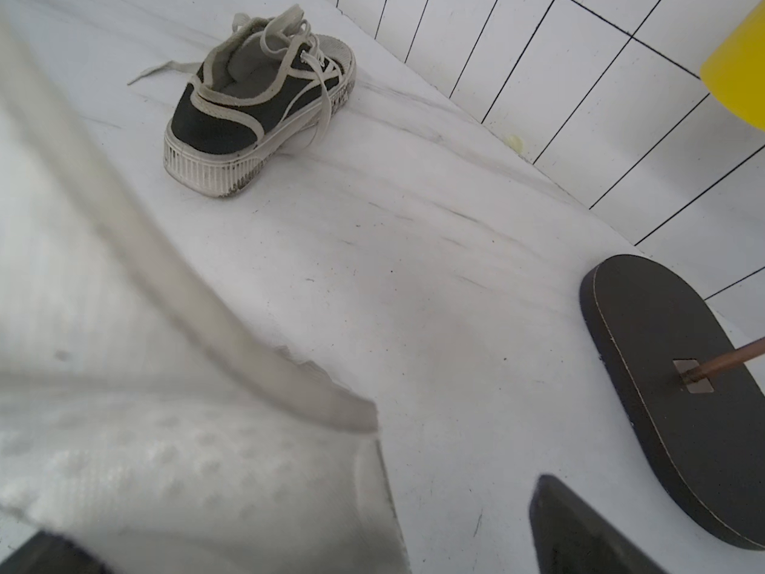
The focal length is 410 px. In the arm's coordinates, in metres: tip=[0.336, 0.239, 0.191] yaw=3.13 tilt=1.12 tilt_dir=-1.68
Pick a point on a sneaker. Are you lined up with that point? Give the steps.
Sneaker: pixel (252, 99)
Spot straight below the gripper: (262, 558)
Error right in the picture ≈ -0.044 m
Error up in the picture ≈ 0.281 m
Picture right, in the arm's axes = (cos(yaw), sin(yaw)) = (cos(3.13), sin(3.13)) = (-1.000, 0.012)
Picture up, in the arm's axes = (-sin(yaw), cos(yaw)) = (-0.012, -1.000)
Move = error right × picture right + error up × picture up = -0.044 × (-1.000, 0.012) + 0.281 × (-0.012, -1.000) = (0.041, -0.282) m
Target = tip + move = (0.336, 0.239) + (0.041, -0.282) = (0.377, -0.043) m
Length of the move = √(0.041² + (-0.282)²) = 0.285 m
Lined up (within 0.02 m)? 0.285 ≥ 0.02, so no
